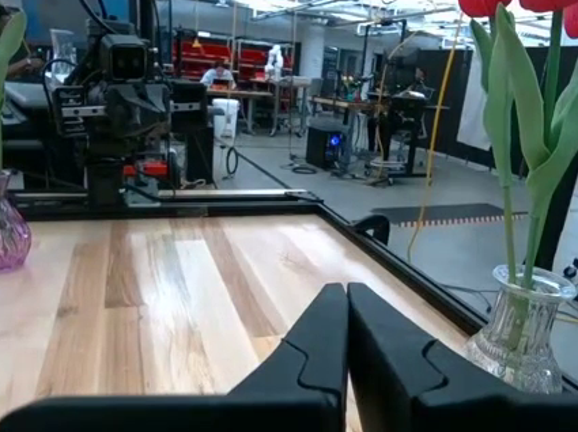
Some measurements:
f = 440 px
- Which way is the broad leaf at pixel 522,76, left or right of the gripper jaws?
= right
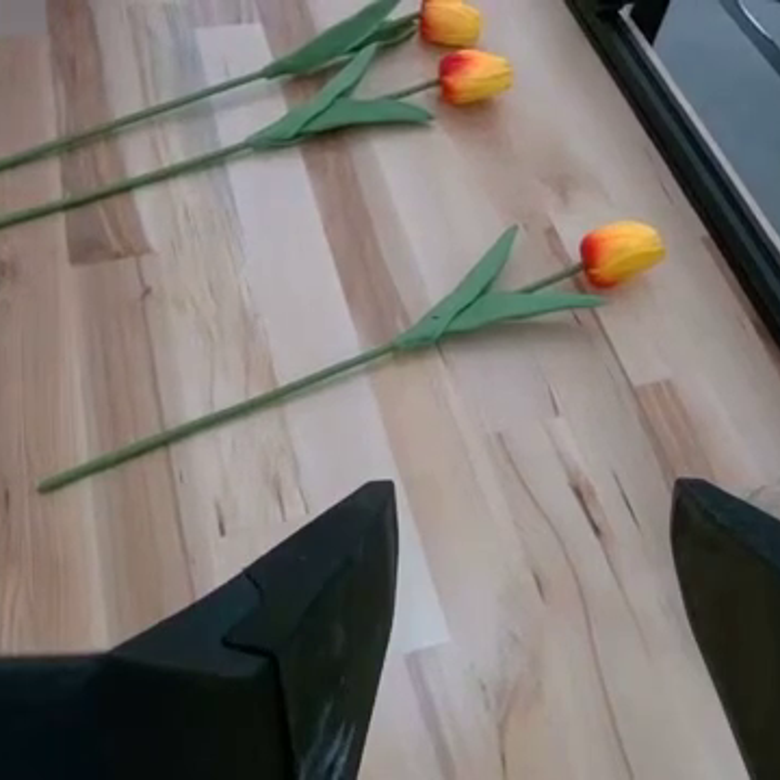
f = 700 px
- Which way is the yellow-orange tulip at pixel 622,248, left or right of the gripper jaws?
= right
